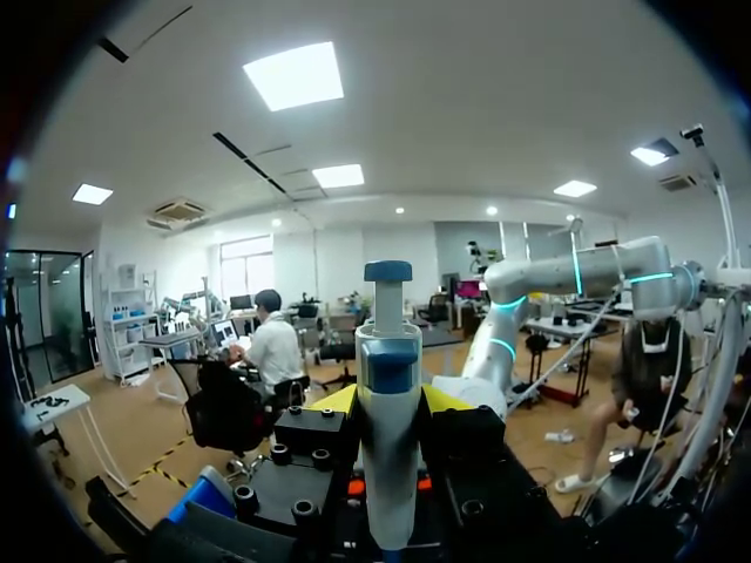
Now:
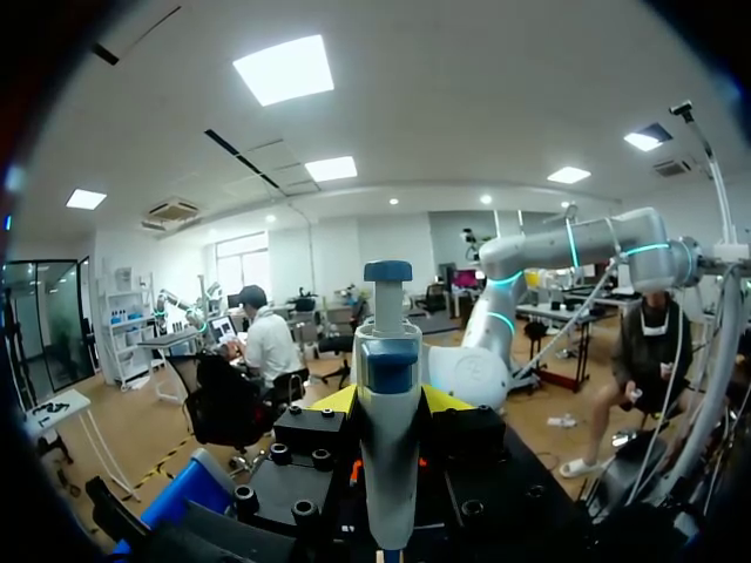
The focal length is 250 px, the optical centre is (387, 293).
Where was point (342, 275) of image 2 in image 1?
[345, 282]
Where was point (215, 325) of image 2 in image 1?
[217, 328]
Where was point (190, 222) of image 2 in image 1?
[196, 222]
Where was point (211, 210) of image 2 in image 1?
[218, 212]
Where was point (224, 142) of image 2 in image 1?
[232, 145]
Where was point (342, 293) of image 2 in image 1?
[345, 301]
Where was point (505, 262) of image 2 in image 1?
[509, 286]
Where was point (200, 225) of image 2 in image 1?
[205, 226]
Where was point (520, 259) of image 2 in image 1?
[524, 284]
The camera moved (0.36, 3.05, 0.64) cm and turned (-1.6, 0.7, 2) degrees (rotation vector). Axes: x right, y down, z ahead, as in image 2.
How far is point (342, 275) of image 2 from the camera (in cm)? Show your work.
Same point in image 1: (345, 282)
Lens distortion: small
Corrected for the turn = (345, 282) rotated by (1.6, -0.7, -2) degrees = (341, 276)
Disparity in x = 341 − 342 = -1 px, too small to triangulate
Depth by eye ≈ 502.1 cm
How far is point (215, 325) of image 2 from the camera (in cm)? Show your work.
Same point in image 1: (217, 328)
Lens distortion: too large to triangulate
Depth by eye ≈ 178.2 cm
